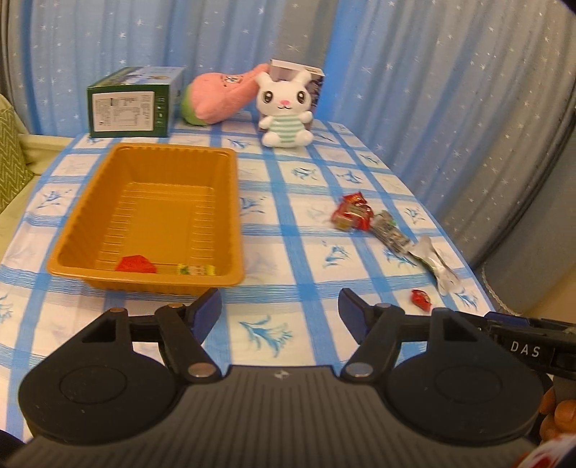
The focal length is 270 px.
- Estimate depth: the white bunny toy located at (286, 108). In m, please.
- approx. 0.553 m
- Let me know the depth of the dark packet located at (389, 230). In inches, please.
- approx. 17.1 in
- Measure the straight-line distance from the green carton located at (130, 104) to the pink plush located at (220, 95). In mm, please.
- approx. 213 mm
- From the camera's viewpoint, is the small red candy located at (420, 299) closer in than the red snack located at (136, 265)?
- nope
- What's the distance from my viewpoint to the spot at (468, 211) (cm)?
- approx. 108.9 cm
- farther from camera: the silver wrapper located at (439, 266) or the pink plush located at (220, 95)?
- the pink plush
